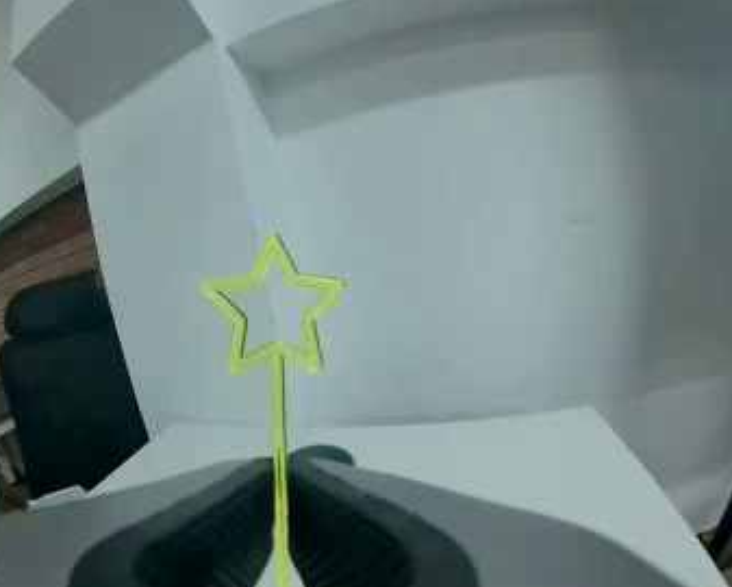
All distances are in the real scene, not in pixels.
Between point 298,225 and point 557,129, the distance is 54.8 cm.
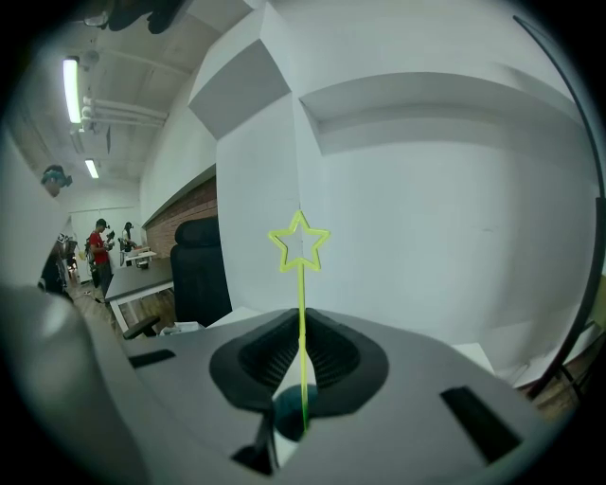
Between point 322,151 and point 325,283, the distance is 49.3 cm.
